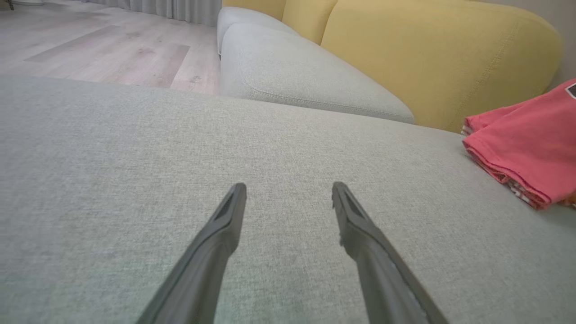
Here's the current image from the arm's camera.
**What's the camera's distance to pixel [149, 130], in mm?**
198 mm

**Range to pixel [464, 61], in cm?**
58.9 cm

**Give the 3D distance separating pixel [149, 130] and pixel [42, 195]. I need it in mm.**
93 mm

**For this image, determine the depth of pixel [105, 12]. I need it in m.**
2.248 m

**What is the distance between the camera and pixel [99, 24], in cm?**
181.6 cm

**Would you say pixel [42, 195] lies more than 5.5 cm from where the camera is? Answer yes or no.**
yes

